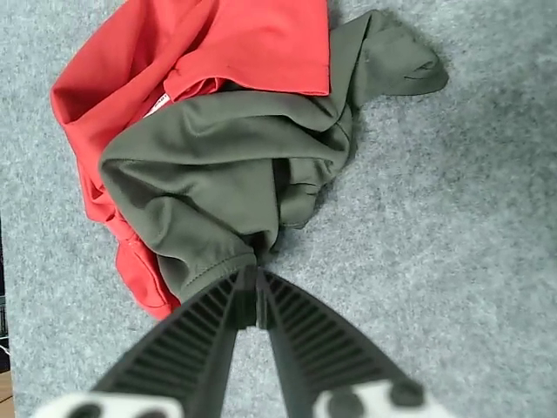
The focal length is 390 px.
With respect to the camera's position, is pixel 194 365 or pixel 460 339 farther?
pixel 460 339

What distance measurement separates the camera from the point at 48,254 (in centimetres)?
36.9

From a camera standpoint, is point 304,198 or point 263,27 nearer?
point 304,198

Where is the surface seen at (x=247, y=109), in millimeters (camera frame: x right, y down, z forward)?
(-17, -57, 222)

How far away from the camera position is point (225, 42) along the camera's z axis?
0.25m

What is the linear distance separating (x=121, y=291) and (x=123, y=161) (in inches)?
5.77

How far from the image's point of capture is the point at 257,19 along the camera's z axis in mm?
258

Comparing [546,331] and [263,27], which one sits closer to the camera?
[546,331]

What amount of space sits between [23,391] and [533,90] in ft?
1.59

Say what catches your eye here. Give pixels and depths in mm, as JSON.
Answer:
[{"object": "crumpled olive shirt", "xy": [218, 174], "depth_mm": 226}]

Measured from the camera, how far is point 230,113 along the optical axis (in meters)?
0.22

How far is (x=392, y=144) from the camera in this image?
24.3cm

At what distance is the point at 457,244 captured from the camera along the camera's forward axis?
0.23m

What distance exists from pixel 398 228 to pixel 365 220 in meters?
0.02

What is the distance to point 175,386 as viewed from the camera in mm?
81

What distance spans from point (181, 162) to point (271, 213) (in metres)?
0.06

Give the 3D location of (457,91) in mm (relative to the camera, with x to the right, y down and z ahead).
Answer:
(104, -69, 228)

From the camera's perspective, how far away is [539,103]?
0.21 metres
